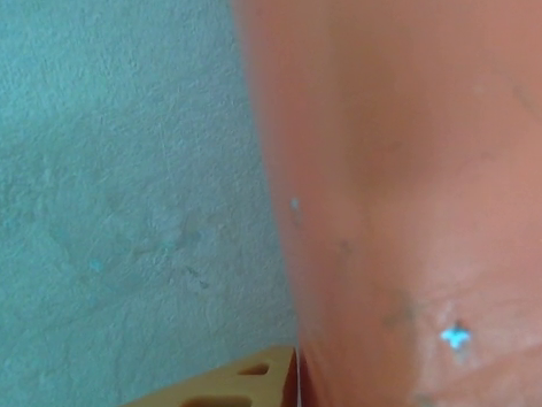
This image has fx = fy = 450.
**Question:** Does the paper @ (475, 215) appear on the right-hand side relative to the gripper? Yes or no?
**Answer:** Yes.

